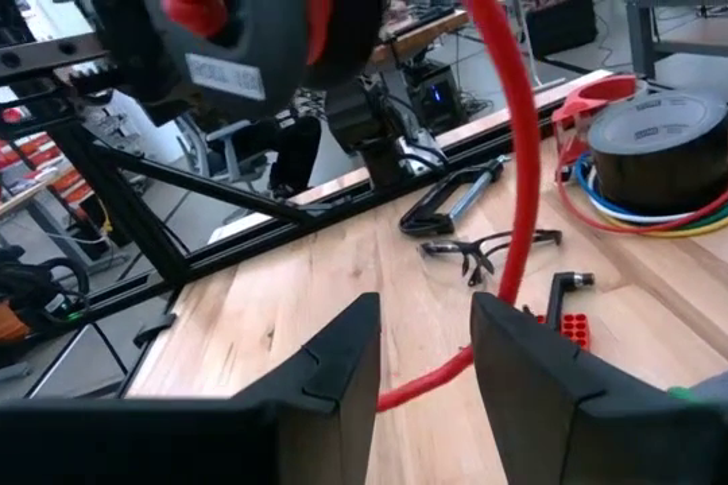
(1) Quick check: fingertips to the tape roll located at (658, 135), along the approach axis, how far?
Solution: 11.1 inches
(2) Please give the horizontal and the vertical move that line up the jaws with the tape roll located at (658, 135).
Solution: Right 8.7 inches, up 0.3 inches
